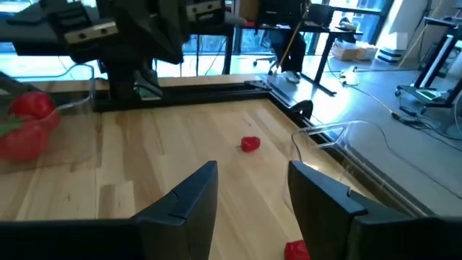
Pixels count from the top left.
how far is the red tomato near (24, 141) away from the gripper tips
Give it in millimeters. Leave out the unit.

373

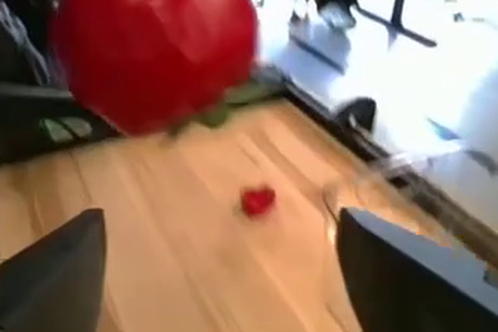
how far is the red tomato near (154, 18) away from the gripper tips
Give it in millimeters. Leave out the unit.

62

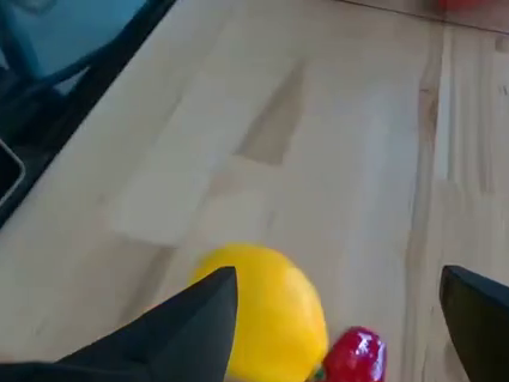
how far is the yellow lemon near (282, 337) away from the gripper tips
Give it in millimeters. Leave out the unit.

52

